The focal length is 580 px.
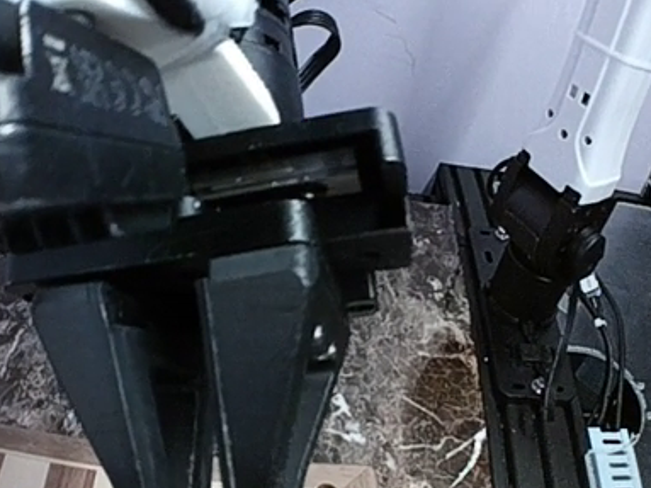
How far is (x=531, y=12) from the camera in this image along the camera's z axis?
21.93 inches

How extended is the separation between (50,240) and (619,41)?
33.3cm

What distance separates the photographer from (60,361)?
11.3 centimetres

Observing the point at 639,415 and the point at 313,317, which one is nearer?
the point at 313,317

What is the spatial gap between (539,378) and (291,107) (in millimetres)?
370

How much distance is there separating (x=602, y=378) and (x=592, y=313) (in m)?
0.06

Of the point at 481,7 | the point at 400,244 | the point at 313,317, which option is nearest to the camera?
the point at 313,317

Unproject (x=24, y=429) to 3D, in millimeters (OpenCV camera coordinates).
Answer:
(-185, 118, 318)

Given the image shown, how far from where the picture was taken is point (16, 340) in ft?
1.31

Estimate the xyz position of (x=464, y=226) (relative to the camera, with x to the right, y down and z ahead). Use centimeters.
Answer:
(14.2, -1.7, 58.4)

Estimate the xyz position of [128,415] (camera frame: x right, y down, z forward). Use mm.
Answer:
(-39, 35, 110)

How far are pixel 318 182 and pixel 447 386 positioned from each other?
0.35 m

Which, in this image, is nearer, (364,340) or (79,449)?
(79,449)

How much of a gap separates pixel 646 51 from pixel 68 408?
44.4 cm

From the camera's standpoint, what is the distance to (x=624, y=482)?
380 millimetres

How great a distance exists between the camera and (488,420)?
16.27 inches

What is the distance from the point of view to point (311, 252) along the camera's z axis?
110 millimetres

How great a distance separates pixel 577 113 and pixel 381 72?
28.8 cm

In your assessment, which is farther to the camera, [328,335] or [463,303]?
[463,303]

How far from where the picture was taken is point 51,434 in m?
0.32

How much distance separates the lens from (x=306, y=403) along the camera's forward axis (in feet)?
0.39

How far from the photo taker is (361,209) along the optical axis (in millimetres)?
128

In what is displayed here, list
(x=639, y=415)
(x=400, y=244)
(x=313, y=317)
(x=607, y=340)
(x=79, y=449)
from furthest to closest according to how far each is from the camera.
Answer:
(x=607, y=340), (x=639, y=415), (x=79, y=449), (x=400, y=244), (x=313, y=317)
